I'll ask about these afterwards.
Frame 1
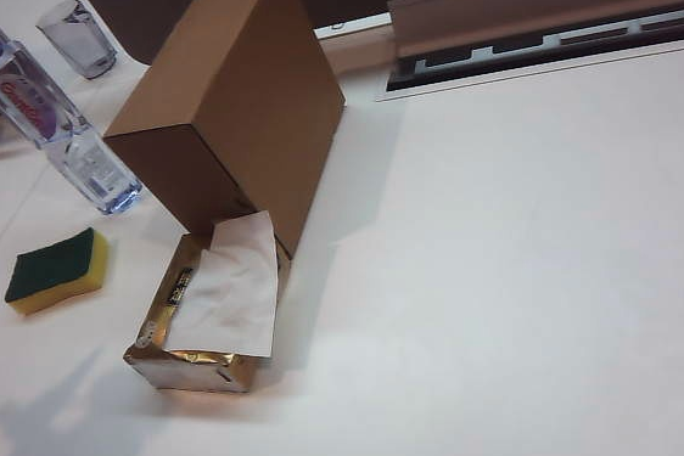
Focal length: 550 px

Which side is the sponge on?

Left.

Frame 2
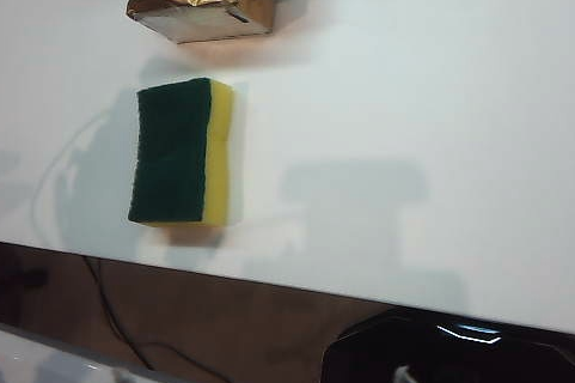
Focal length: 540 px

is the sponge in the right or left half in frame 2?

Left.

